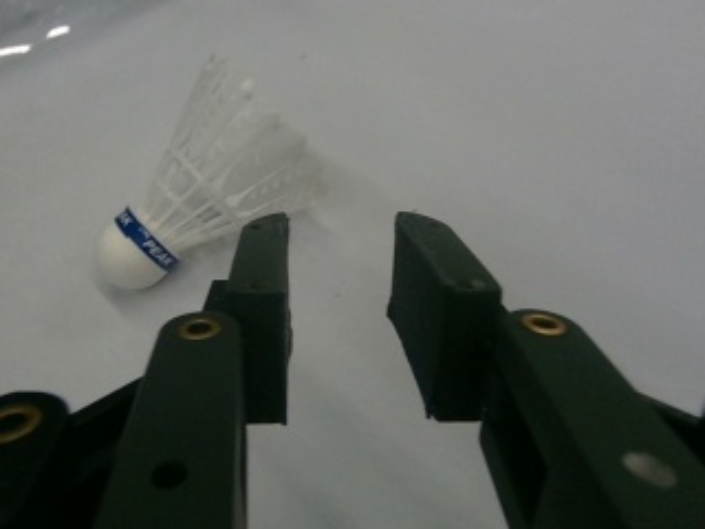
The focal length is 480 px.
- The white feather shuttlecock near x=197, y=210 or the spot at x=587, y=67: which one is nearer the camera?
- The white feather shuttlecock near x=197, y=210.
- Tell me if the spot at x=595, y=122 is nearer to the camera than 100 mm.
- No.
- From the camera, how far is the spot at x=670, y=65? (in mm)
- Around 258 mm.
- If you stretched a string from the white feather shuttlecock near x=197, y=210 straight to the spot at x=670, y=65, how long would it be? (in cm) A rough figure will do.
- Around 25 cm.
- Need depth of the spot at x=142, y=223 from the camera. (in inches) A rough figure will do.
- Around 6 in.
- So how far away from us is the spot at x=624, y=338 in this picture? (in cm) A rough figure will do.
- Around 17 cm.
